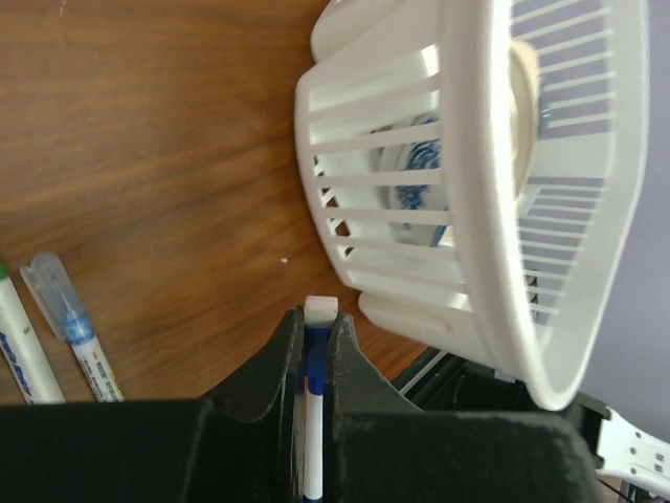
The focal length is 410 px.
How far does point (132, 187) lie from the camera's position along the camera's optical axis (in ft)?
0.709

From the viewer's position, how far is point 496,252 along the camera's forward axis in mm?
183

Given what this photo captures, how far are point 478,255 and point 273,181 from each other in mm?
153

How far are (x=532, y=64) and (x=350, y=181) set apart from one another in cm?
27.0

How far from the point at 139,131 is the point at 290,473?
0.199m

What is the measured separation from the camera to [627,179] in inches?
17.83

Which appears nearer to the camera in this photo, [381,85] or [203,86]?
[381,85]

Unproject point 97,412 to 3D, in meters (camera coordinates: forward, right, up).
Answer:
(0.033, -0.020, -0.013)

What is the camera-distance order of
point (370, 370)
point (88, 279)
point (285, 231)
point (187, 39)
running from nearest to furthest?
1. point (370, 370)
2. point (88, 279)
3. point (187, 39)
4. point (285, 231)

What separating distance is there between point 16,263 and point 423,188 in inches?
8.18

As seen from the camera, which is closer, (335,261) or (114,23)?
(114,23)

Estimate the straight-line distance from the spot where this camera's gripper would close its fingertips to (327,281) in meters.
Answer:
0.181

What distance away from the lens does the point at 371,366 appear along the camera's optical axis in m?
0.094

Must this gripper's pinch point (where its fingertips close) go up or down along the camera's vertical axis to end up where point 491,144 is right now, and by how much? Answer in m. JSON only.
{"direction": "up", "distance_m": 0.070}

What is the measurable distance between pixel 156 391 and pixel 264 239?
11.4 centimetres

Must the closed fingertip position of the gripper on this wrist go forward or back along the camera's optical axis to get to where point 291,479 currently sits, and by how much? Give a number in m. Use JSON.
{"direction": "back", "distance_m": 0.065}

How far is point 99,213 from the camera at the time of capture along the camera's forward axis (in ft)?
0.674

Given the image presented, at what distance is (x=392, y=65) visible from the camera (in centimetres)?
20.9

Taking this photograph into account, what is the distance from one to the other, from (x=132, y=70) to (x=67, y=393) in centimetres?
16.8

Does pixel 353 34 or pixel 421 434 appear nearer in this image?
pixel 421 434

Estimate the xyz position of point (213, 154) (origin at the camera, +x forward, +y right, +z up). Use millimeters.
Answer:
(249, -79, 61)

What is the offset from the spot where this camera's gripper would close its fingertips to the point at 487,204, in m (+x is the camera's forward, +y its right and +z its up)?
(0.028, 0.071, 0.046)

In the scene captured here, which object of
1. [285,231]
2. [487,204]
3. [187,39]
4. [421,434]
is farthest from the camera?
[285,231]

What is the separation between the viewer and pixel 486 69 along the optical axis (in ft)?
0.525

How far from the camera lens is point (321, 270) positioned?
0.323 metres

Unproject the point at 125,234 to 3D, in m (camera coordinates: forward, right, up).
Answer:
(0.215, -0.115, 0.011)

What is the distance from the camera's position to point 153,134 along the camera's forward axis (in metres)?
0.222
